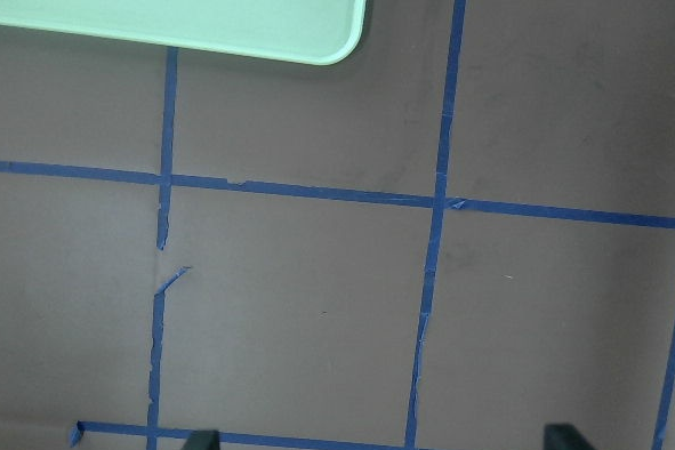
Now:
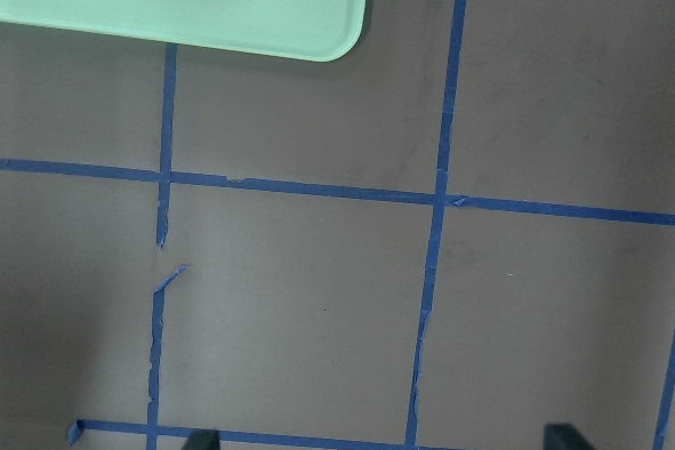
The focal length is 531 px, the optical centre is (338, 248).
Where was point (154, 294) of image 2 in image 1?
[155, 296]
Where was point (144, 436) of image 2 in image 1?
[144, 438]
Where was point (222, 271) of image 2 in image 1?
[222, 273]
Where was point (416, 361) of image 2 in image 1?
[415, 363]
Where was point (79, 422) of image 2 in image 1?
[79, 423]
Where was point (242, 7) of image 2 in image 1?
[243, 10]
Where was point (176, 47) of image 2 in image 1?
[177, 50]
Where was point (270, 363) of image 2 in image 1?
[270, 365]
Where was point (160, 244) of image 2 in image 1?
[161, 247]
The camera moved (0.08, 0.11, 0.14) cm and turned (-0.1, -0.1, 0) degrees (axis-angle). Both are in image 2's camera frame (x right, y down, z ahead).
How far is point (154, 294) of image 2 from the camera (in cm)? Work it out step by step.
In image 1: (155, 296)
Lens distortion: small
With the camera's turn undone = (155, 296) rotated by (0.1, 0.1, 0) degrees = (156, 295)
Disparity in x = 156 - 154 = 2 px, too small to triangulate
Depth by eye ≈ 47.9 cm
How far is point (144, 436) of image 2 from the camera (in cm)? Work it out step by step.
In image 1: (144, 438)
Lens distortion: small
With the camera's turn undone = (144, 438) rotated by (0.1, 0.1, 0) degrees = (145, 437)
Disparity in x = 145 - 144 = 1 px, too small to triangulate
Depth by eye ≈ 49.8 cm
